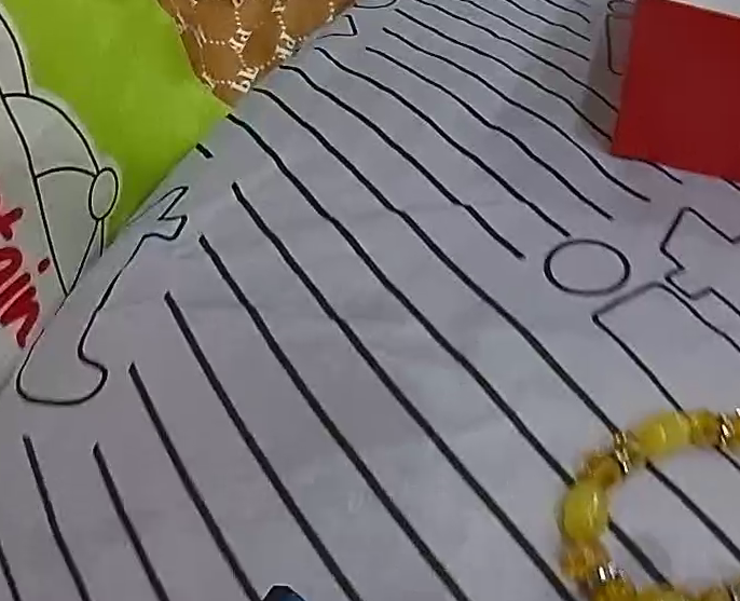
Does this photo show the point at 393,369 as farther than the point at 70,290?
No

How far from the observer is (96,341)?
189 mm

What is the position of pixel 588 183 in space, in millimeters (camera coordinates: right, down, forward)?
(73, -42, 219)

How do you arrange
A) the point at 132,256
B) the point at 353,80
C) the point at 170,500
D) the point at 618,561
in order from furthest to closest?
the point at 353,80, the point at 132,256, the point at 170,500, the point at 618,561

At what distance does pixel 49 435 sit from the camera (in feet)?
0.555

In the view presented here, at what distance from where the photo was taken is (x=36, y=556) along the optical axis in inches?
5.73

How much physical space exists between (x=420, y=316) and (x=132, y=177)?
13.1cm

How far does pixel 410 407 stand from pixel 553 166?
11.2cm

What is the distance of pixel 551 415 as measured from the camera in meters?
0.157

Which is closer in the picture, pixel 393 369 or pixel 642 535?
pixel 642 535

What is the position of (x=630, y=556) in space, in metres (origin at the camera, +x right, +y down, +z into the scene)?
(0.057, 0.056, 0.130)

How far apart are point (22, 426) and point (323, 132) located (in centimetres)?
14.9

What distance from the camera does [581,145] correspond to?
0.235 meters

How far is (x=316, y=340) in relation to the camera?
180mm

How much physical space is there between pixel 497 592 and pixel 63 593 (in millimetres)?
105

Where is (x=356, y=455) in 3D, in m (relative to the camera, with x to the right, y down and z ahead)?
(-0.004, 0.036, 0.154)

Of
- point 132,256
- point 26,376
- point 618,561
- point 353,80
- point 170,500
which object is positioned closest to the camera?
point 618,561

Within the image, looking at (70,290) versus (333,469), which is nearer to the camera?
(333,469)

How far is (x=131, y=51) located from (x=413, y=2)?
161mm

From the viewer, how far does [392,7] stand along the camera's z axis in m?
0.341

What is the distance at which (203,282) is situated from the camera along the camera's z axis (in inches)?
7.86

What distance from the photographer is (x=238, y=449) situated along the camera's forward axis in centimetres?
16.0

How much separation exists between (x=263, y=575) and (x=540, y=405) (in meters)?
0.079
